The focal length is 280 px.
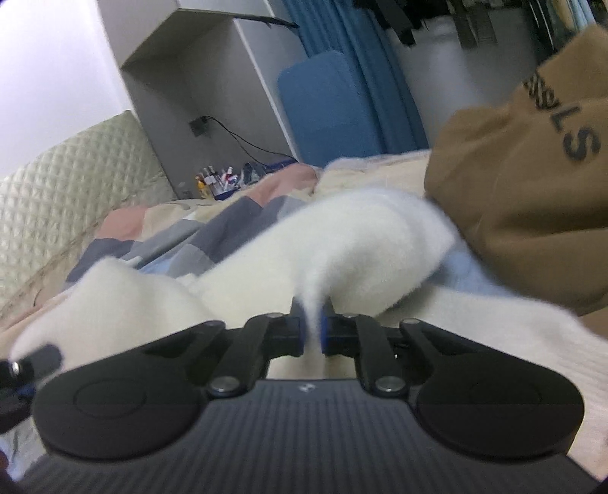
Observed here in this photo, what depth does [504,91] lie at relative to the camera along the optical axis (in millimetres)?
1423

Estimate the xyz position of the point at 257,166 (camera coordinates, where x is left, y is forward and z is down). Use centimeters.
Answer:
(26.7, 140.5, -35.7)

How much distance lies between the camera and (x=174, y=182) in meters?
1.242

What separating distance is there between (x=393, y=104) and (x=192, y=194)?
1.470 meters

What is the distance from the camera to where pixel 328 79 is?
45.37 inches

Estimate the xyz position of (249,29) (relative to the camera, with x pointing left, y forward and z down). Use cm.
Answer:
(31.5, 116.7, -109.2)

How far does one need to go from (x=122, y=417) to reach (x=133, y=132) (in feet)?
4.403

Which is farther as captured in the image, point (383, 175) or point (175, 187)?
point (175, 187)

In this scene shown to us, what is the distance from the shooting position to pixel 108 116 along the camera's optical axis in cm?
102.7

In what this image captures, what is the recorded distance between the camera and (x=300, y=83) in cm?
121.2

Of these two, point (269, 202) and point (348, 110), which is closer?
point (269, 202)

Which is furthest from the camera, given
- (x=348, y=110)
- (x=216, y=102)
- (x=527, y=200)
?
(x=216, y=102)

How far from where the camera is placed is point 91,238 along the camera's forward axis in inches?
32.24

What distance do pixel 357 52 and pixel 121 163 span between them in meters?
1.647

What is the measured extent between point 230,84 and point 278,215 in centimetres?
112.8

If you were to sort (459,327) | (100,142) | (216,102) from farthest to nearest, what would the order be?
(216,102) > (100,142) > (459,327)

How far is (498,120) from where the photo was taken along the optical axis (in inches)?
13.69

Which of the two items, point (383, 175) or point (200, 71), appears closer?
point (383, 175)

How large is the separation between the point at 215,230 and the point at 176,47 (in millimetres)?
1242

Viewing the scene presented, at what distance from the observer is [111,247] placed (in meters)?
0.643

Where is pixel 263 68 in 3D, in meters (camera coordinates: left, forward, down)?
(0.233, 1.241, -0.851)

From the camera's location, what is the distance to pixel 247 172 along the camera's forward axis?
54.58 inches

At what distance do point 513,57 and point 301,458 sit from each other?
219.6 centimetres
